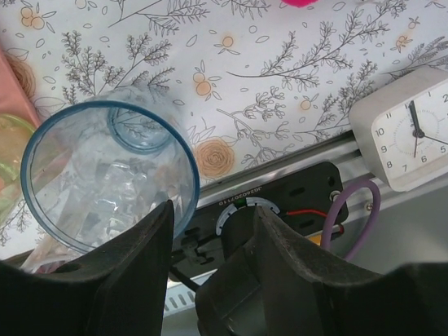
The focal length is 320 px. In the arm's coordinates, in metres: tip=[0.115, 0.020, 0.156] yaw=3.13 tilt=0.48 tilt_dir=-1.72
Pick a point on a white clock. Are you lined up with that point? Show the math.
White clock: at (415, 130)
Spot straight below the gripper: (203, 126)
Gap right in the image ≈ 0.184 m
Gap up in the image ≈ 0.000 m
Image right, in the arm's axes = (cos(yaw), sin(yaw)) = (cos(3.13), sin(3.13)) = (-1.000, 0.012)
Image up, in the arm's axes = (-sin(yaw), cos(yaw)) = (-0.012, -1.000)
Move = gap right × image right + gap up × image up = 0.184 × (-1.000, 0.012) + 0.000 × (-0.012, -1.000) = (-0.184, 0.002) m
New position = tip + move = (0.115, 0.020) + (-0.184, 0.002) = (-0.069, 0.022) m
Distance to move = √((-0.184)² + 0.002²) = 0.184 m
Lined up (within 0.02 m)? 0.184 ≥ 0.02, so no
